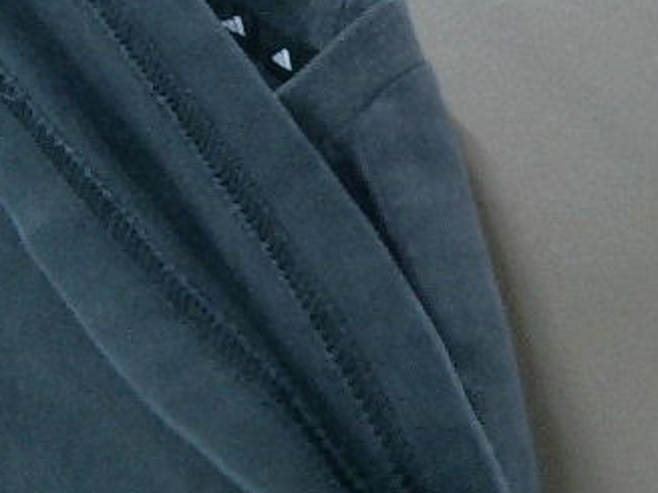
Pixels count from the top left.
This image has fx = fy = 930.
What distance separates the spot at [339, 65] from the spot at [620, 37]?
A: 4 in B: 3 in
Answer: B
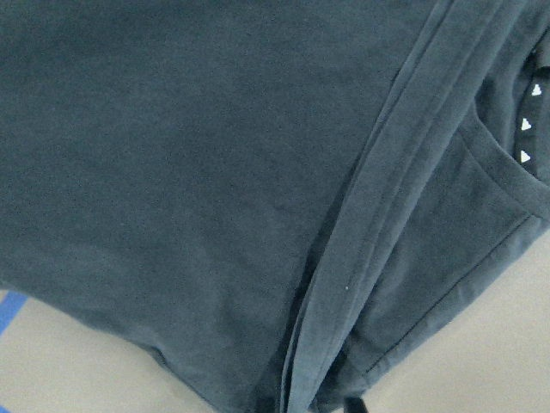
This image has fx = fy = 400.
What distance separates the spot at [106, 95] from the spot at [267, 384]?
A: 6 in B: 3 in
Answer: A
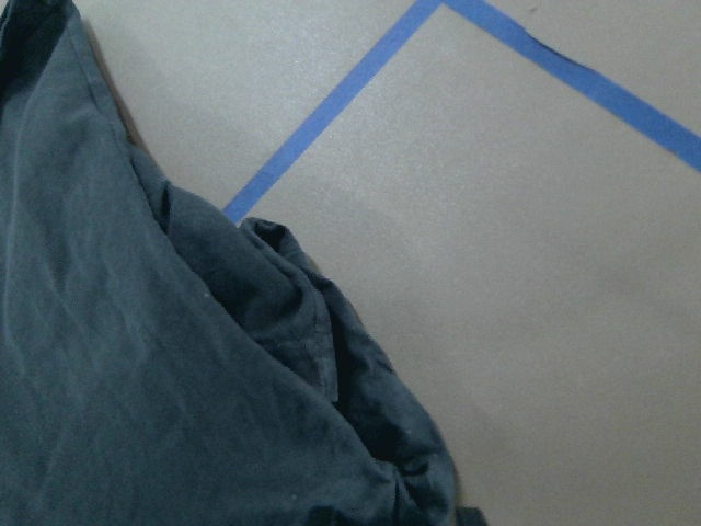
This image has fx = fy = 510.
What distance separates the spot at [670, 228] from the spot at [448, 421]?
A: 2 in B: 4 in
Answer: B
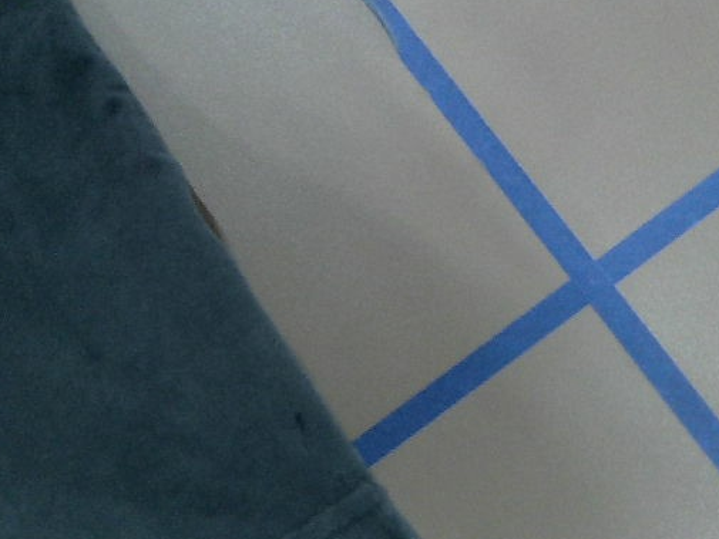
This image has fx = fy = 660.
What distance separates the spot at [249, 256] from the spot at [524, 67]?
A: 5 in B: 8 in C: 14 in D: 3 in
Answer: A
